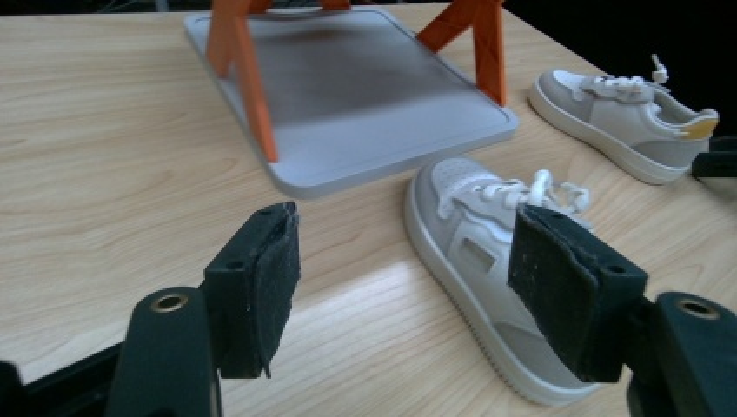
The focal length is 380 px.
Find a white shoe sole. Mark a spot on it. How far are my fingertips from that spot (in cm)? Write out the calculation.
Where the fingertips would meet: at (403, 230), depth ≈ 11.2 cm
White shoe sole: at (654, 172), depth ≈ 33.9 cm
Forward = object depth − fingertip depth = 33.9 − 11.2 = 22.7 cm
Right of the fingertips ≈ 25.1 cm
Down from the fingertips ≈ -3.8 cm
Straight-line distance = √(forward² + right² + down²) = √(22.7² + 25.1² + (-3.8)²) = 34.1 cm
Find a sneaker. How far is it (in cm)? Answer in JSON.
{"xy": [461, 202], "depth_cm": 21.1}
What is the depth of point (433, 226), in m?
0.223
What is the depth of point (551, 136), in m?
0.369
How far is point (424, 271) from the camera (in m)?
0.234
